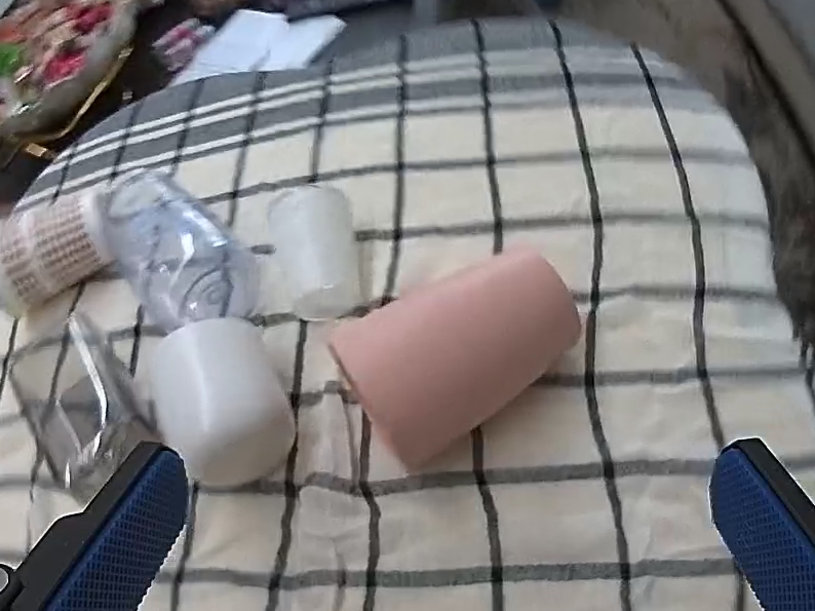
From the camera's view, which side of the frosted cup located at (311,220) should you push, right or left, to slide it away from the pink cup located at (448,354)?

right

Sliding the pink cup located at (448,354) straight sideways in the image until it meets the frosted cup located at (311,220), which direction would it travel: right or left?

left

